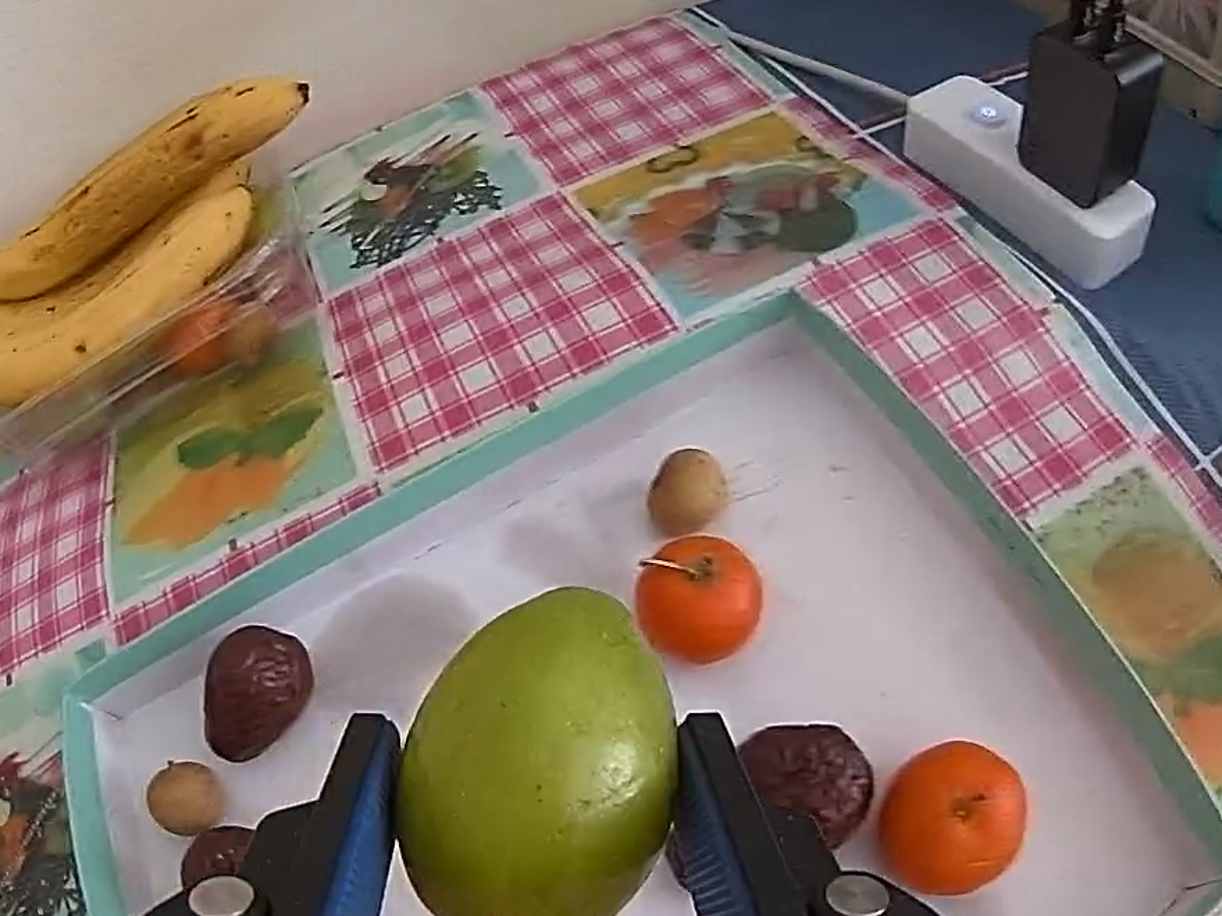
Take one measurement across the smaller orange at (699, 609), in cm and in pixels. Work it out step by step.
Real size ≈ 3.5 cm
Edge pixels: (699, 534), (699, 662)
Apparent size = 662 - 534 = 128 px
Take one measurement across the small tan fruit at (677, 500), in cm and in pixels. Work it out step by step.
Real size ≈ 2.7 cm
Edge pixels: (655, 523), (717, 461)
Apparent size = sqrt((717 - 655)^2 + (523 - 461)^2) = 88 px
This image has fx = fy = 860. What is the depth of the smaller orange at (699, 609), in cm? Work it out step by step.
Distance = focal length * real size / apparent size = 860 * 3.5 / 128 = 23.5 cm
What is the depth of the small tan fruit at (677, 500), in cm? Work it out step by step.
Distance = focal length * real size / apparent size = 860 * 2.7 / 88 = 26.4 cm
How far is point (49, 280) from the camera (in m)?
0.338
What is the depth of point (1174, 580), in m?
0.213
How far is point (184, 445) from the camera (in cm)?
34.9
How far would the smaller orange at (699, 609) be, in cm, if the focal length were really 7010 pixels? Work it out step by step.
Distance = focal length * real size / apparent size = 7010 * 3.5 / 128 = 191.7 cm
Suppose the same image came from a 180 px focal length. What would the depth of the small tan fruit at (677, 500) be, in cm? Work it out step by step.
Distance = focal length * real size / apparent size = 180 * 2.7 / 88 = 5.5 cm
